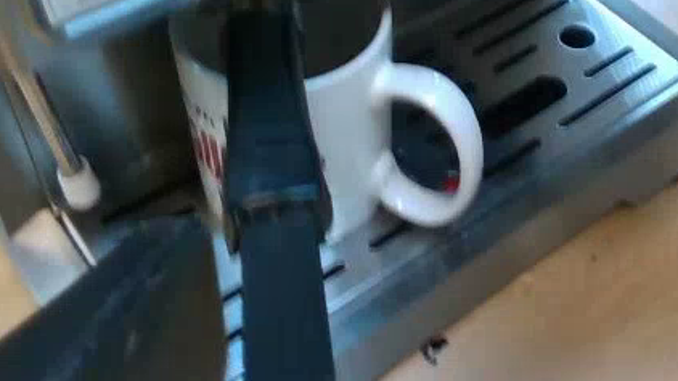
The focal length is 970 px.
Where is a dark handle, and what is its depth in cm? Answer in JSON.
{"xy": [277, 203], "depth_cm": 24.2}
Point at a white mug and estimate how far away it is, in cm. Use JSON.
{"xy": [352, 94], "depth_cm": 34.9}
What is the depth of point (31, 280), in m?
0.389
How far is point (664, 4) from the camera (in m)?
0.614
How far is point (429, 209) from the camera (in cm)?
39.6
